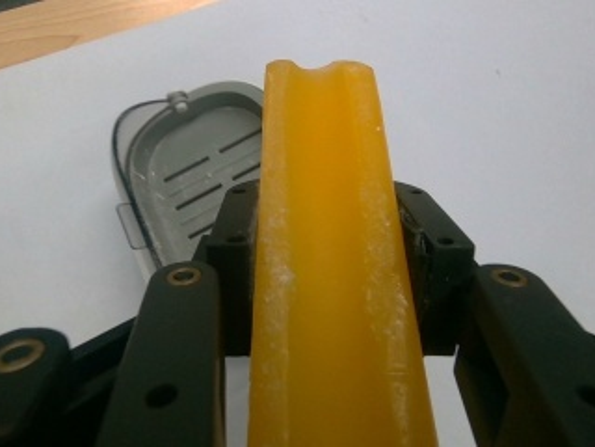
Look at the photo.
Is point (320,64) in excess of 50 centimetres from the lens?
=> No.
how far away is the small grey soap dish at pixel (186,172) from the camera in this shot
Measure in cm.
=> ~20.0 centimetres.
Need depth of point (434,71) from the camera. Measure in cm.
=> ~27.6 centimetres.
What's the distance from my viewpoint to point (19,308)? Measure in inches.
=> ~7.9 inches.
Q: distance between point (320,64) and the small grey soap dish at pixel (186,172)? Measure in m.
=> ~0.126 metres.
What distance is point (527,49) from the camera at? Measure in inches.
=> ~11.4 inches.
